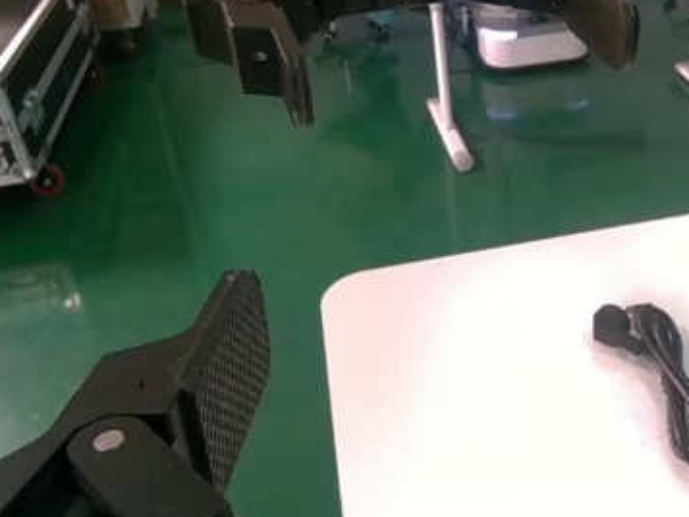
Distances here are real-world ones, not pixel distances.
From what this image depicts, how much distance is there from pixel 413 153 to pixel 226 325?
271.4cm

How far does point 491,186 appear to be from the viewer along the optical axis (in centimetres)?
256.6

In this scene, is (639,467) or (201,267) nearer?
(639,467)

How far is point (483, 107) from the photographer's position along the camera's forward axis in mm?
3053

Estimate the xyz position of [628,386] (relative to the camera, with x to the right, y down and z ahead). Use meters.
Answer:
(0.253, 0.114, 0.722)

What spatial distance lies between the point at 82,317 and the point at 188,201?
22.89 inches

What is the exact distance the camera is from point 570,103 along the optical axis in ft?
9.803

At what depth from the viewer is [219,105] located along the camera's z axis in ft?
10.910

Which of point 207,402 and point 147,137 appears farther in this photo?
point 147,137

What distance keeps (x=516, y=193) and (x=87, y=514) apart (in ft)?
8.109

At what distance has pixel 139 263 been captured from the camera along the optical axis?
8.072 ft

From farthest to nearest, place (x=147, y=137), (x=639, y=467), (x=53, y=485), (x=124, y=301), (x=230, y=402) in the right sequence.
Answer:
(x=147, y=137) > (x=124, y=301) > (x=639, y=467) > (x=230, y=402) > (x=53, y=485)

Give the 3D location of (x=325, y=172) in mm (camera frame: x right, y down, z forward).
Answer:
(-51, -278, 2762)

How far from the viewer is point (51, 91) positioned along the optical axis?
9.847 feet

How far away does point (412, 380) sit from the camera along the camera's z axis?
2.523 ft

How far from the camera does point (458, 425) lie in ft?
2.346

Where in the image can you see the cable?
(666, 382)

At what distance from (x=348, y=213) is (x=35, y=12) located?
4.363ft
